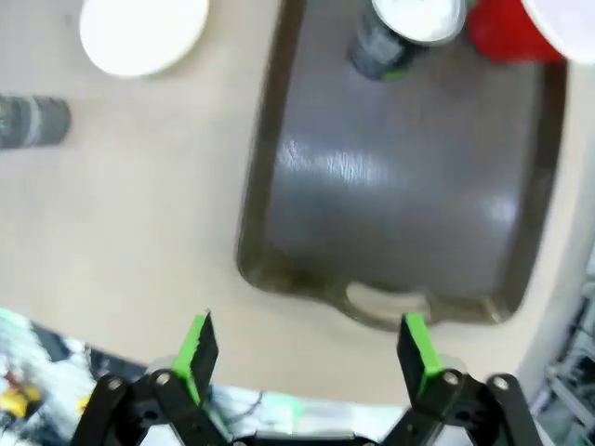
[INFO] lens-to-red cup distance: 7.7 inches
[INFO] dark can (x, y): 401,27
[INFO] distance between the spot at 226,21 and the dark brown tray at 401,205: 9.0 inches
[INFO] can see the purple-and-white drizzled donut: no
